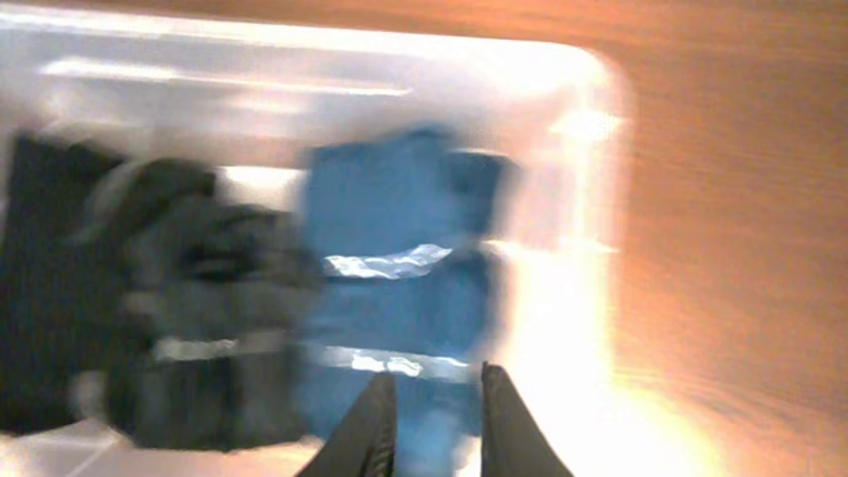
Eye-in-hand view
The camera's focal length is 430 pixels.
Prompt: is the gripper right of the blue garment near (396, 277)
Response: Yes

Prompt: Determine if the end effector, advanced 3 in along its pointing direction, would still be short of the blue garment.
Response: Yes

